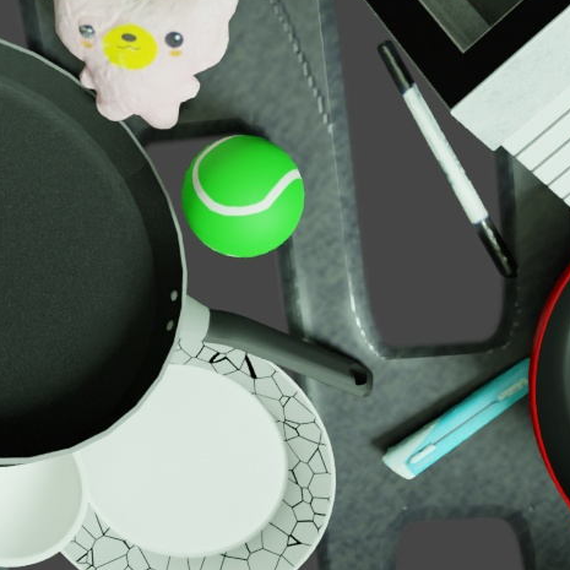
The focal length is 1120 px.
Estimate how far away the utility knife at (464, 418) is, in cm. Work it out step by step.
Edge pixels: (391, 470), (529, 377)
Real size across the view ≈ 9.6 cm
Size in pixels = √((529 − 391)² + (470 − 377)²) = 166 px
Distance = focal length × real size / size in pixels = 1120 × 9.6 / 166 = 64.8 cm
